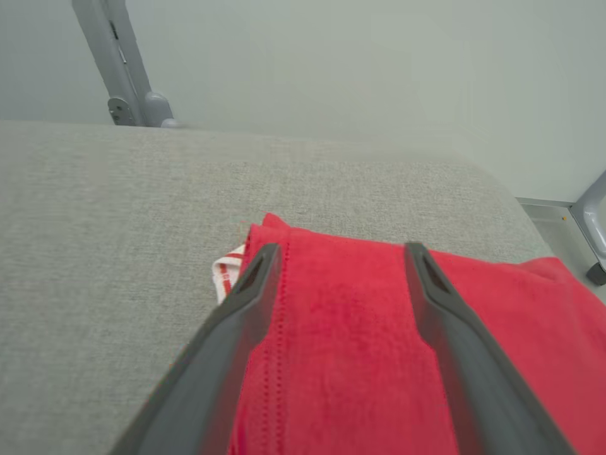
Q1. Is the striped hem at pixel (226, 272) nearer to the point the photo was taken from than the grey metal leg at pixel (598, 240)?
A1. Yes.

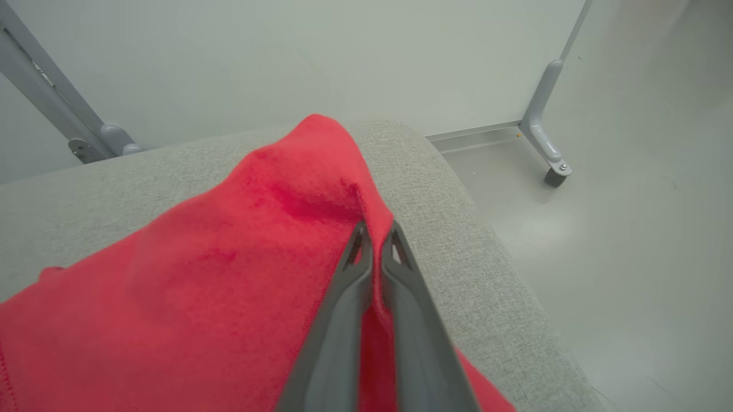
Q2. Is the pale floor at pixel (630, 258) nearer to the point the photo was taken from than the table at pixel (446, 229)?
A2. No.

